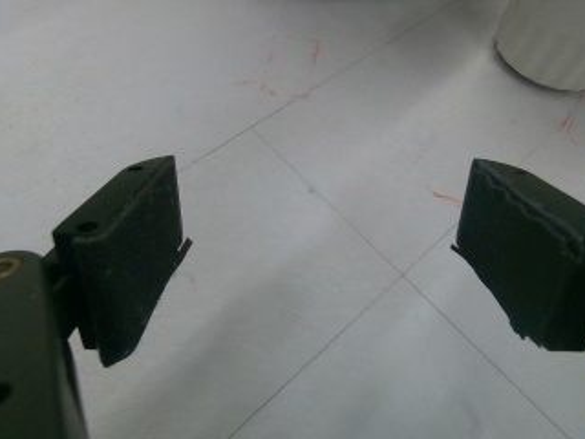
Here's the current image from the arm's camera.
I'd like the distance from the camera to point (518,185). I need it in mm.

84 millimetres.

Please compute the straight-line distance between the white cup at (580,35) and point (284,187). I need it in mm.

143 millimetres.

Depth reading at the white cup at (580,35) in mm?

168 millimetres.

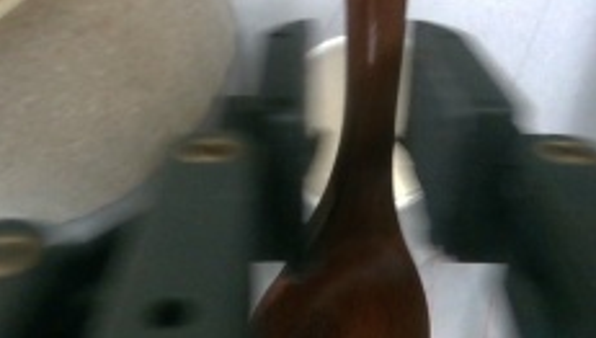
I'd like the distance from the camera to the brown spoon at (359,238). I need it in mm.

109 millimetres.

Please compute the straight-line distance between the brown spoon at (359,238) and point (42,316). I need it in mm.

60 millimetres.

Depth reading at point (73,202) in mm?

220 millimetres.

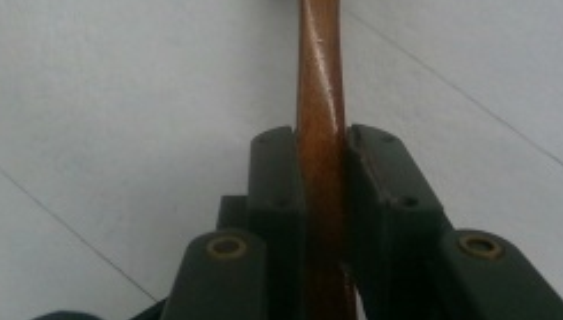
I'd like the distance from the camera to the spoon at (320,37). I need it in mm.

99 millimetres.

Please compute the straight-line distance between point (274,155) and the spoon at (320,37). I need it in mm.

26 millimetres.

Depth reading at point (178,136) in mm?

138 millimetres.

